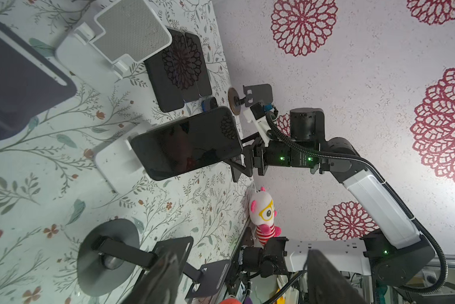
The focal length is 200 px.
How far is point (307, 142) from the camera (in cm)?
41.3
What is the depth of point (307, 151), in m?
0.398
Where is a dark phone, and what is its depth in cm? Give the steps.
Location: (198, 141)
Endpoints: (139, 160), (236, 128)
Span in pixels = sqrt((236 - 139)^2 + (160 - 128)^2) = 102 px
Actual span: about 14.4 cm
Depth = focal length * actual span / span in pixels = 200 * 14.4 / 102 = 28.2 cm
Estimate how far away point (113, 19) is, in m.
0.239
